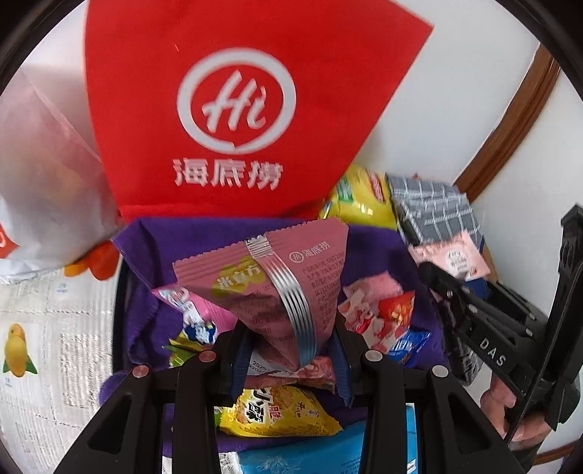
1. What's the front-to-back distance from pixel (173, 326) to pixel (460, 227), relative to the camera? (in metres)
roughly 0.178 meters
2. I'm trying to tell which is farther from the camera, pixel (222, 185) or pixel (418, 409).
pixel (222, 185)
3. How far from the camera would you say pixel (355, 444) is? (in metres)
roughly 0.109 meters
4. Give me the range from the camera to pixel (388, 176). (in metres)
roughly 0.335 meters
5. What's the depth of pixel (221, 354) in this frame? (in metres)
roughly 0.075 meters
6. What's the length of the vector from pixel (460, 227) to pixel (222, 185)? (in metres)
roughly 0.421 meters
